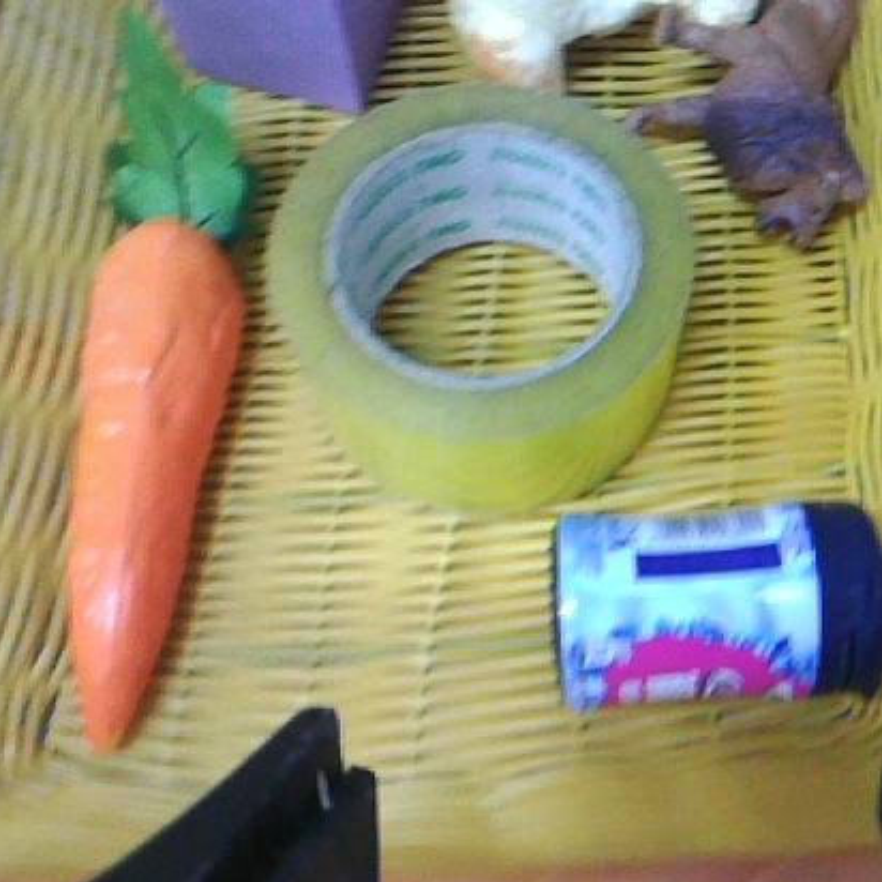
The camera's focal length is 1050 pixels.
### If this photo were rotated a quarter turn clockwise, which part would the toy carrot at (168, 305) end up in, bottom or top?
Top.

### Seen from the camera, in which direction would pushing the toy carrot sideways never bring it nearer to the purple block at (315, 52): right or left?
Left.

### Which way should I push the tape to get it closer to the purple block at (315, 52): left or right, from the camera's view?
Left.

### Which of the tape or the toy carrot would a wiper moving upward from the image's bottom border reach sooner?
The toy carrot.

